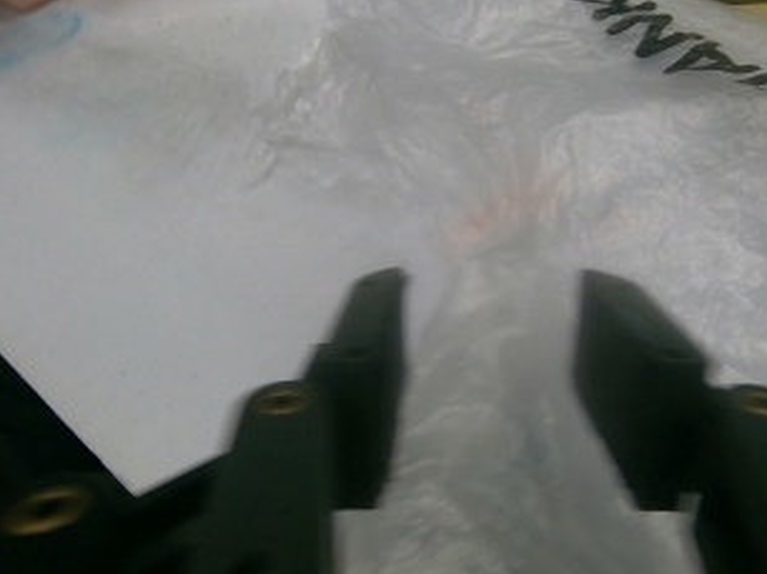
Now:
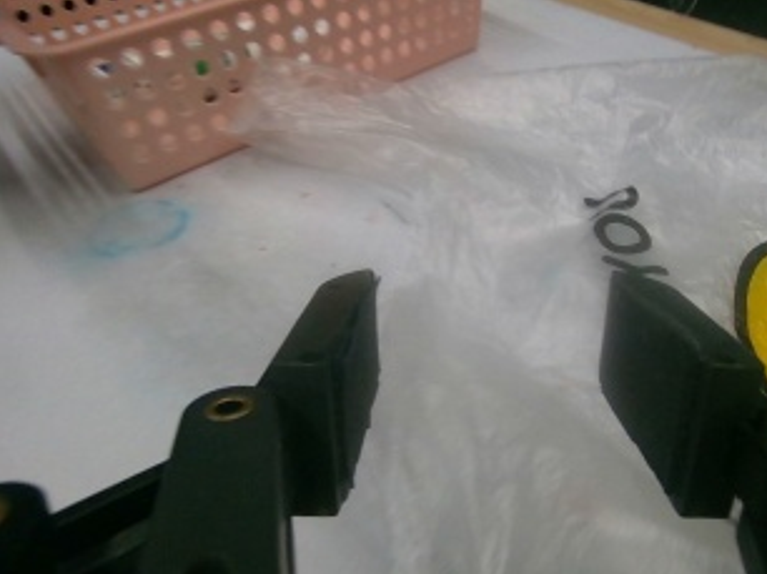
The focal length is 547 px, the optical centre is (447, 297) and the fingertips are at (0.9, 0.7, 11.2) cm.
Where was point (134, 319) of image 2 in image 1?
[44, 99]
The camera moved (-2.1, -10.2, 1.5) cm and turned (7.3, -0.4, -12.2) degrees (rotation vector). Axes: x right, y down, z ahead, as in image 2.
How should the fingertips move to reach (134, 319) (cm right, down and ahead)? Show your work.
Same point in image 1: (44, 99)
Lens distortion: small
Corrected for the turn = (44, 99) rotated by (-7.3, 0.4, 12.2) degrees = (109, 100)
Parallax in y = 100 - 319 = -219 px
Pixels from centre = 100 - 297 = -197 px
Depth = (focal length * move down - pixels from centre * move ahead) / parallax = (547 * (-10.2) - (-197) * 1.5) / (-219) = (-5579.4 - (-295.5)) / (-219) = -5283.9 / (-219) = 24.1 cm
Right of the camera = (x - centre x) * depth / focal length = (134 - 447) * 24.1 / 547 = -13.8 cm
Down from the camera = (y - centre y) * depth / focal length = (319 - 297) * 24.1 / 547 = 1.0 cm
Offset = (right, down, depth) - fingertips = (-13.8, 1.0, 24.1) - (0.9, 0.7, 11.2) = (-14.7, 0.3, 12.9) cm
Between the fingers? no
